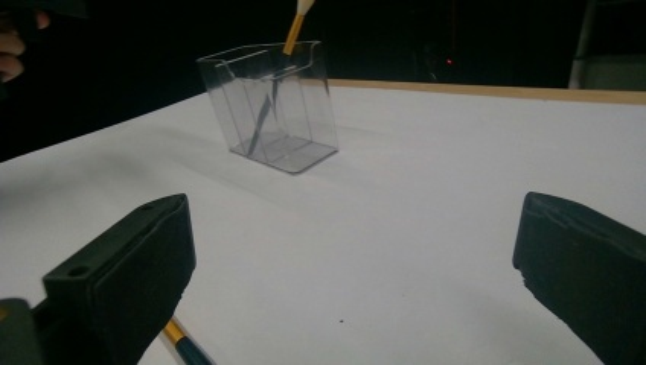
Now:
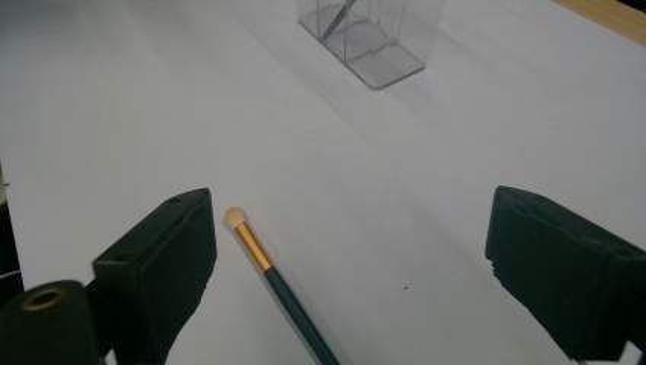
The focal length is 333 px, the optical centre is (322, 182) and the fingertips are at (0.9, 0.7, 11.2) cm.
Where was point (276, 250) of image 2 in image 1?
[194, 322]
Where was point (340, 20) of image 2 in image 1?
[256, 139]
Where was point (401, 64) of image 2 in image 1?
[316, 153]
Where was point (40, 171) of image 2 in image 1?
out of view
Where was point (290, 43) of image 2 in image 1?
[222, 166]
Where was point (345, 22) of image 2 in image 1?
[261, 139]
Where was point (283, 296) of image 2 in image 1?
[194, 363]
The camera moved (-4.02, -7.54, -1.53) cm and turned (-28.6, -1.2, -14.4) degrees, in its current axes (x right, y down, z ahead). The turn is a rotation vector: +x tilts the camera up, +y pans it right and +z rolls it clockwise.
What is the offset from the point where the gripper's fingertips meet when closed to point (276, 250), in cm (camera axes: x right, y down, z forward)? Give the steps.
Same point in image 1: (194, 322)
Lens distortion: small
Corrected for the turn = (194, 322) rotated by (28.6, 1.2, 14.4) degrees = (200, 117)
Parallax in y = 117 - 250 = -133 px
Pixels from centre = 117 - 182 = -65 px
Depth = (focal length * move down - pixels from centre * move ahead) / parallax = (333 * (-7.54) - (-65) * (-1.53)) / (-133) = (-2510.82 - 99.45) / (-133) = -2610.27 / (-133) = 19.6 cm
Right of the camera = (x - centre x) * depth / focal length = (276 - 322) * 19.6 / 333 = -2.7 cm
Down from the camera = (y - centre y) * depth / focal length = (250 - 182) * 19.6 / 333 = 4.0 cm
From the fingertips = (right, down, depth) - fingertips = (-2.7, 4.0, 19.6) - (0.9, 0.7, 11.2) = (-3.6, 3.3, 8.4) cm
Would closing now pinch that exact spot? no
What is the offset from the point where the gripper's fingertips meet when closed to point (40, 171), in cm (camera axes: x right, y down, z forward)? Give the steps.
Same point in image 1: out of view, so can't triangulate
Depth: about 23.0 cm
Right of the camera: about -19.7 cm
Down from the camera: about -0.8 cm
From the fingertips = (right, down, depth) - fingertips = (-19.7, -0.8, 23.0) - (0.9, 0.7, 11.2) = (-20.6, -1.5, 11.8) cm
Would closing now pinch that exact spot? no
